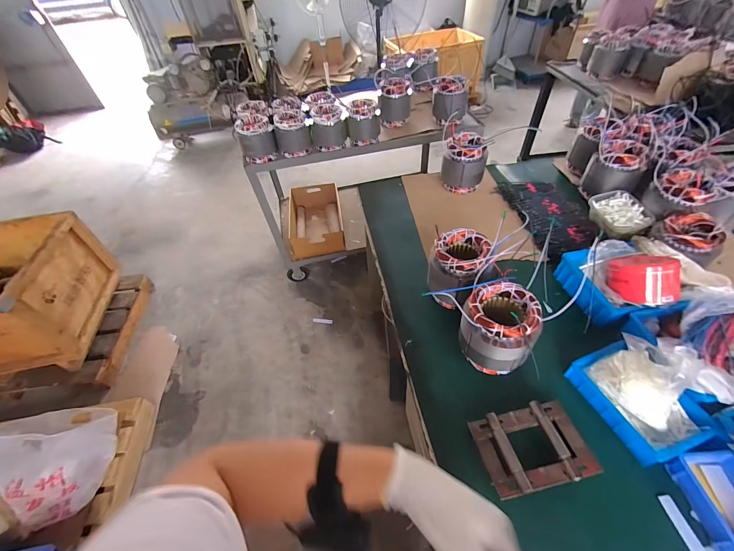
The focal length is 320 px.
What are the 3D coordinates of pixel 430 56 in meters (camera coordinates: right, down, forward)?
(0.354, -1.214, 1.755)

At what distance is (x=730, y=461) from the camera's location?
0.558 m

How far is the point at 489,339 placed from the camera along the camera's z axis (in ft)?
2.165

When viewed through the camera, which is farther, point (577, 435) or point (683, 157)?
point (683, 157)

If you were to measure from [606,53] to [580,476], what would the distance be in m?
2.145

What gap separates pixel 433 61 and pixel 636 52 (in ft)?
3.546

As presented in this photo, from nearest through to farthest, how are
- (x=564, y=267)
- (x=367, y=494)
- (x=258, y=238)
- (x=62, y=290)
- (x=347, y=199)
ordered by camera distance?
(x=367, y=494), (x=564, y=267), (x=62, y=290), (x=347, y=199), (x=258, y=238)

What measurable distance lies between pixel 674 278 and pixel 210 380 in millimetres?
1882

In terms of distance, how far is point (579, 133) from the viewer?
4.042 ft

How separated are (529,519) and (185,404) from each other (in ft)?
5.089

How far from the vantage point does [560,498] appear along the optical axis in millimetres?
579

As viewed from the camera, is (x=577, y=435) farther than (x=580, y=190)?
No

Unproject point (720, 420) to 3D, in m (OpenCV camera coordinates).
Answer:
(0.647, 0.265, 0.578)

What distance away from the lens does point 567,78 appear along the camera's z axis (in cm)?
191.2

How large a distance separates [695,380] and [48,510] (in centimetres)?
190.7

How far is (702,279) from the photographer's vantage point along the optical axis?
2.512ft

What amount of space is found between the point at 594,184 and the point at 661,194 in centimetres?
21.7

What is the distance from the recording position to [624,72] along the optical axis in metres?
1.778

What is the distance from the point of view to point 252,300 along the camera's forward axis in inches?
77.38

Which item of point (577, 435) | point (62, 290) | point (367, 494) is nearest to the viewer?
point (367, 494)

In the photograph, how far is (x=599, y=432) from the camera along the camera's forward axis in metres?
0.642

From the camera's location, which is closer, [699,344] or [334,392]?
[699,344]

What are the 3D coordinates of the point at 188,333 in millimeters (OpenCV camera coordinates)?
(-1048, 343, 1857)
